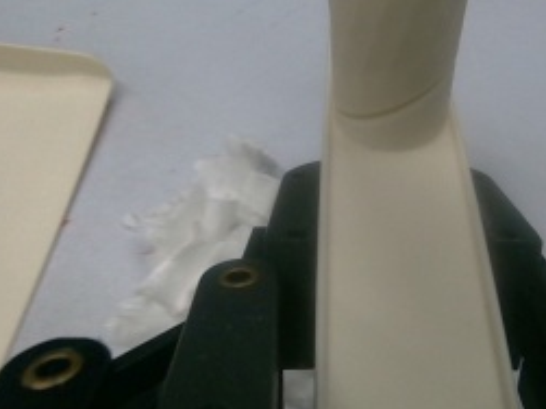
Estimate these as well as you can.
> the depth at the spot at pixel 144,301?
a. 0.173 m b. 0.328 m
a. 0.173 m
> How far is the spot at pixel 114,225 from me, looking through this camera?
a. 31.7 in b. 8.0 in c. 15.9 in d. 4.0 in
b. 8.0 in
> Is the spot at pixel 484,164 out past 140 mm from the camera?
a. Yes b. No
a. Yes
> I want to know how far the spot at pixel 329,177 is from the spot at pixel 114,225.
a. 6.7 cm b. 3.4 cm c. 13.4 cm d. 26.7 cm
c. 13.4 cm
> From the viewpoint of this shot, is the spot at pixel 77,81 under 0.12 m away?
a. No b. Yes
a. No
